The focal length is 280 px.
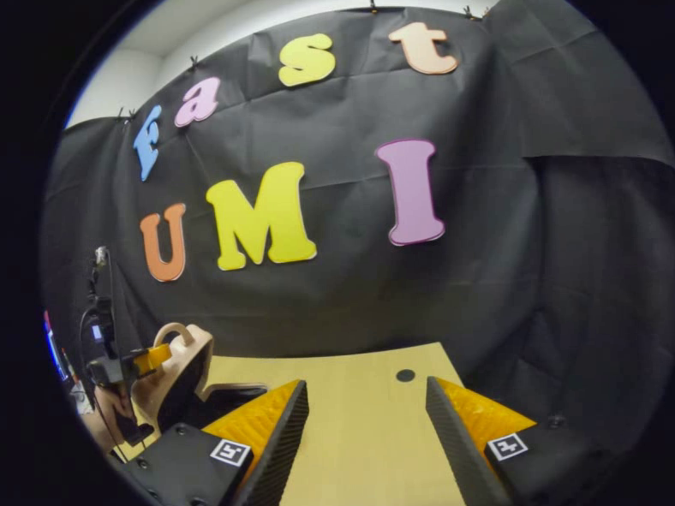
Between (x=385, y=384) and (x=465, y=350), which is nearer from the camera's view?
(x=385, y=384)

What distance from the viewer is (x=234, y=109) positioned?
75.5 centimetres

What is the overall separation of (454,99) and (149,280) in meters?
1.34

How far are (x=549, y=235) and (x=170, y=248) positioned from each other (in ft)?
4.48

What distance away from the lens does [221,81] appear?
750 mm

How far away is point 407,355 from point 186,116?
1.26 m

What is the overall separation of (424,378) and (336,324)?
0.32 metres

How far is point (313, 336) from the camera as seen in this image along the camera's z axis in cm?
82.5

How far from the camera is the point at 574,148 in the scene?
51.0 centimetres

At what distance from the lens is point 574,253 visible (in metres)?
0.62

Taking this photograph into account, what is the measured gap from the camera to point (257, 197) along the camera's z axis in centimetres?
77.0

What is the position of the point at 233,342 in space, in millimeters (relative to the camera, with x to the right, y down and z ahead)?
(-389, 365, 892)

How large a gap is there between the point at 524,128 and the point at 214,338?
140.1 centimetres

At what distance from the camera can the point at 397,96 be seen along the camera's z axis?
655 millimetres

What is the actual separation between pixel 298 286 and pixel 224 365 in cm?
42.9

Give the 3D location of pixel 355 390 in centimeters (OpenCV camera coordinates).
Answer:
(3.7, 40.3, 61.6)

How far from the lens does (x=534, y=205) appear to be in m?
0.69

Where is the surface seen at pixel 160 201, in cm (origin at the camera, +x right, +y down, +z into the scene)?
(-69.6, -23.1, 87.6)

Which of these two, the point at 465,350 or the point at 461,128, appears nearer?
the point at 461,128

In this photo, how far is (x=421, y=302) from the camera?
0.77 metres

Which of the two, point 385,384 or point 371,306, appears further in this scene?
point 371,306
